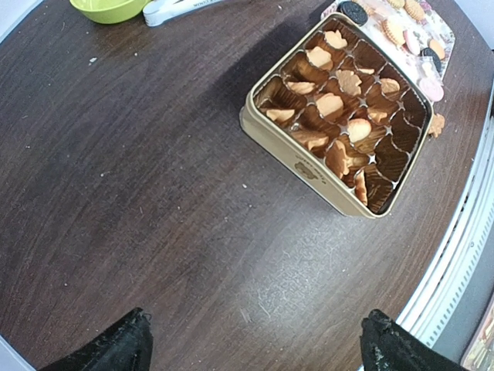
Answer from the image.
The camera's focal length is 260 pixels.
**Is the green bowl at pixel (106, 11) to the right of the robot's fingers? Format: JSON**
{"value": false}

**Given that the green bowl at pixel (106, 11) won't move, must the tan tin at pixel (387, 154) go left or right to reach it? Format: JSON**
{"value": "left"}

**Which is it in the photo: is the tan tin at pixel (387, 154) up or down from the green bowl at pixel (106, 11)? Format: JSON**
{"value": "down"}

